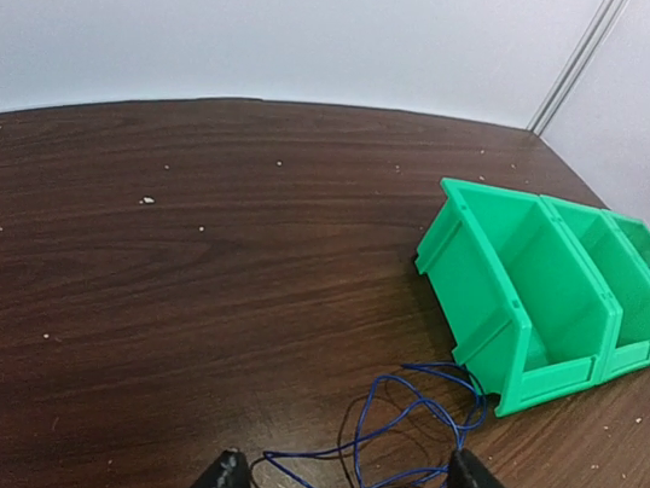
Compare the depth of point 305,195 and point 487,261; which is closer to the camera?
Should be point 487,261.
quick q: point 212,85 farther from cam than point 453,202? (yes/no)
Yes.
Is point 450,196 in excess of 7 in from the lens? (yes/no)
Yes.
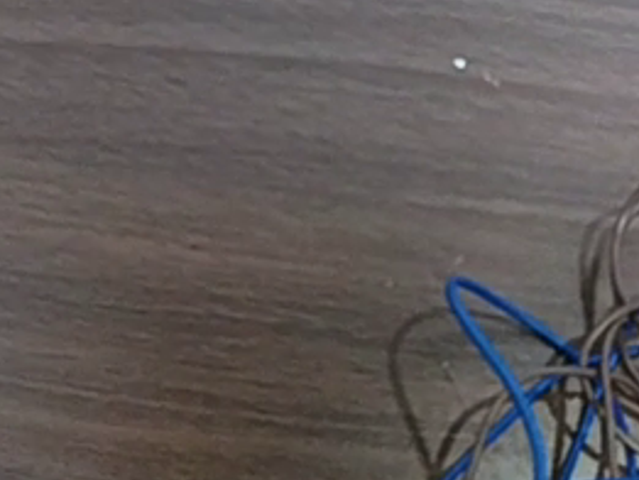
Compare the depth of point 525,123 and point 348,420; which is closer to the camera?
Should be point 348,420.
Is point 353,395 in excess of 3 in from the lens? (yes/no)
Yes.
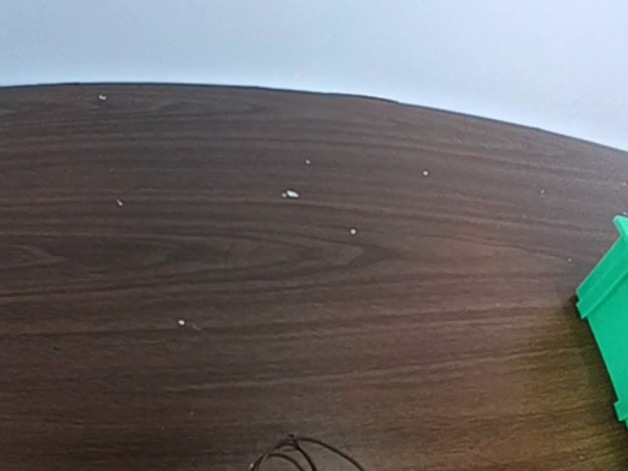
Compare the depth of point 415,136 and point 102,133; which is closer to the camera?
Should be point 102,133.
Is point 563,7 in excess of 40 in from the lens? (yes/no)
No.
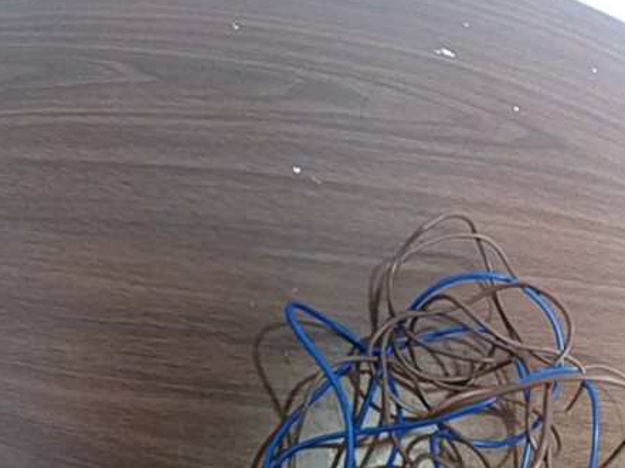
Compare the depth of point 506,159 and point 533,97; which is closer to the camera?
Should be point 506,159.
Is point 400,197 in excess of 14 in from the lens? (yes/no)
No.
